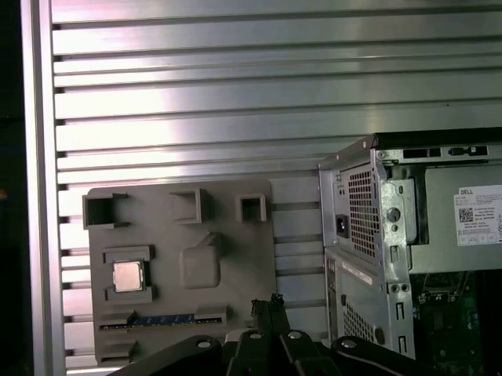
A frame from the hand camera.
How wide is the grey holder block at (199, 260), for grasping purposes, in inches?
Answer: 1.2
